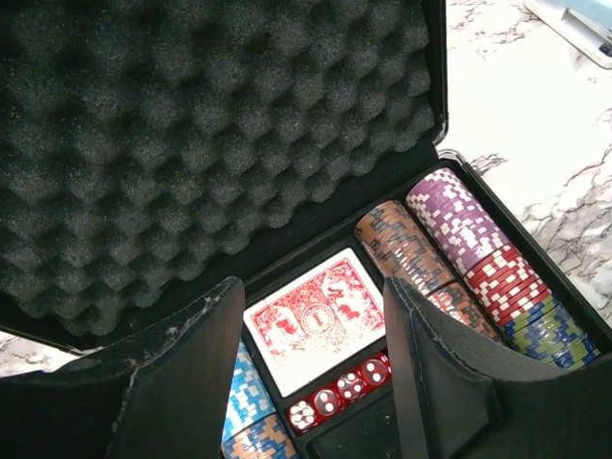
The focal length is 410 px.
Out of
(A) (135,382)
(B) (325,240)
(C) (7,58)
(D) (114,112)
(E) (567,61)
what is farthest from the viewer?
(E) (567,61)

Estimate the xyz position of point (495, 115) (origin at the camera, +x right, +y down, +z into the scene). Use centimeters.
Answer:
(15.9, -9.5, 33.5)

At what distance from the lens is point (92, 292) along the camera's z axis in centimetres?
26.8

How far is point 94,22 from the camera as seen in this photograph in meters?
0.16

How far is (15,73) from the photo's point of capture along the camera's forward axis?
164mm

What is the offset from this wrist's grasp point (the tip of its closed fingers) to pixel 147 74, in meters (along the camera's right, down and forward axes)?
(-0.072, -0.088, 0.036)

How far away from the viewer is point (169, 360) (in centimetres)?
8.2

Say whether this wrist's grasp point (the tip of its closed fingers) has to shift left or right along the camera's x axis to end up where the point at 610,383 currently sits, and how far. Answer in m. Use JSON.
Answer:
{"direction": "right", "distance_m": 0.023}

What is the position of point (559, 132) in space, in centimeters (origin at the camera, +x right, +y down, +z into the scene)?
(20.4, -7.8, 31.8)

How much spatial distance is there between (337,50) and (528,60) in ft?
0.74

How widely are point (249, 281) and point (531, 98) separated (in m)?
0.27

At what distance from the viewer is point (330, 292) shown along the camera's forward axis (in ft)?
0.94

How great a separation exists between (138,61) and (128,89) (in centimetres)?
1.4

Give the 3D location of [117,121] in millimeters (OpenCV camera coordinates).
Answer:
(-86, -49, 195)

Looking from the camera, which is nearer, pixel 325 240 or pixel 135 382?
pixel 135 382

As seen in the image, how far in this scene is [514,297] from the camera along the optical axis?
0.24 meters

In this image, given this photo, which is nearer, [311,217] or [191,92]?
[191,92]

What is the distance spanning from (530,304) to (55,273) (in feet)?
0.91

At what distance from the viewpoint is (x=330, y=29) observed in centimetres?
20.5

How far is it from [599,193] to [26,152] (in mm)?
357

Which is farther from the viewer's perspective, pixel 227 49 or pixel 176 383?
pixel 227 49

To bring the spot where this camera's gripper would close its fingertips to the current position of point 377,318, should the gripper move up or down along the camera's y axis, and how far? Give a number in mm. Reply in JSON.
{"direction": "down", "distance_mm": 39}

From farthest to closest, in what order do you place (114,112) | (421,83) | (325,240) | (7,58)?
(325,240) > (421,83) > (114,112) > (7,58)

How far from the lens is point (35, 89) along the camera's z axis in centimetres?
17.0

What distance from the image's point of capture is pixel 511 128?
0.33 meters

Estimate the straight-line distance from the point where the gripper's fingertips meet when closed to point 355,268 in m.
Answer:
0.14

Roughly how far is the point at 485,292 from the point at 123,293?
0.23 metres
